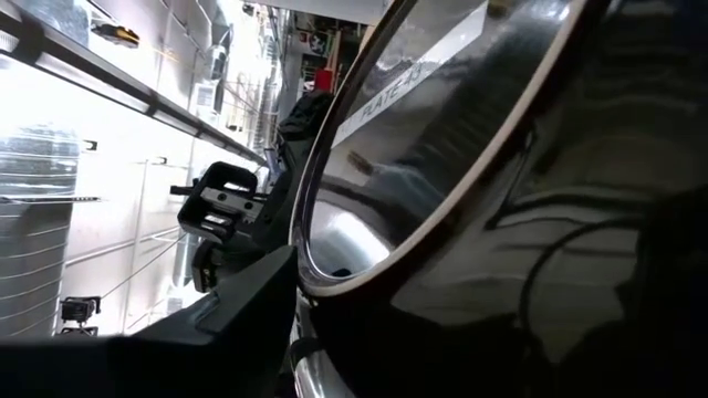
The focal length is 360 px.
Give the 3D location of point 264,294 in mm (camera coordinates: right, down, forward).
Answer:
(-19, 21, 77)

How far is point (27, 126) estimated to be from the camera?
2005 mm

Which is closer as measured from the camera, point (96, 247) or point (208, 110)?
point (96, 247)

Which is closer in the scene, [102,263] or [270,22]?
[102,263]

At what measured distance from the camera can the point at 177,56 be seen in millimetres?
3931

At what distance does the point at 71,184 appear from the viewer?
2346mm

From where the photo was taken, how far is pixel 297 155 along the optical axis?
475 millimetres

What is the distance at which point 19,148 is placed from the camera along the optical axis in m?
1.97

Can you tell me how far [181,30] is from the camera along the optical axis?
3954 millimetres

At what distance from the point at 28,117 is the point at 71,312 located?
1653 mm

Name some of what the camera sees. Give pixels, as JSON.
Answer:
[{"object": "underside", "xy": [498, 222]}]

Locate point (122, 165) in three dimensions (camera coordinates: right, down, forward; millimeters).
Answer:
(-2065, -281, 3210)

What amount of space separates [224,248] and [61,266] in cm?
285.9

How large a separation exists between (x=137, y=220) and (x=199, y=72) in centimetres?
200.1

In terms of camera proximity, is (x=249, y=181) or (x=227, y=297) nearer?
(x=227, y=297)

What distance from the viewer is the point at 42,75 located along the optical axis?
2.10 meters

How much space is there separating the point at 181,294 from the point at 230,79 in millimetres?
2791

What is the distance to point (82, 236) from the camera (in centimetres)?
284.0
